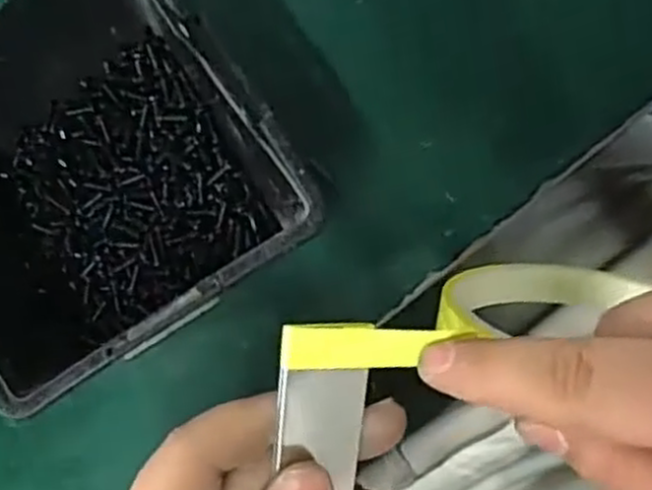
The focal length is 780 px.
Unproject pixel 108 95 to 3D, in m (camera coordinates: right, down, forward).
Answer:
(-0.082, -0.055, 0.297)

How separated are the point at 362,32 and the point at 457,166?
0.204 ft

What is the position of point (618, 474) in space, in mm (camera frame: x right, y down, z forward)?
(72, 57, 193)

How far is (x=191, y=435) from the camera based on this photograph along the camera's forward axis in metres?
0.198

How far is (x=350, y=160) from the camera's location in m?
0.301

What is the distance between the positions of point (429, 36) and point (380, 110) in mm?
32

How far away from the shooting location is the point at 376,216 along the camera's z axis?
0.296 metres

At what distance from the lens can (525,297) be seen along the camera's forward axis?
26.6 centimetres

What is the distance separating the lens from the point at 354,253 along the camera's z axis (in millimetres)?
290

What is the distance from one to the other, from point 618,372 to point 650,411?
1.1 cm

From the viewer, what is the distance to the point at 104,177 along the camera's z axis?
0.952 ft

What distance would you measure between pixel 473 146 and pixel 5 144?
0.174m

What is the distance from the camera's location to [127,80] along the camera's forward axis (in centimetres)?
29.7

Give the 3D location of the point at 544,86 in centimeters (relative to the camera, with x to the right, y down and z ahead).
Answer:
(7.8, -5.5, 30.5)

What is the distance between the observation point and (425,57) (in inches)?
12.11

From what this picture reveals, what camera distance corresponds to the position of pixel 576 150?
0.988 ft
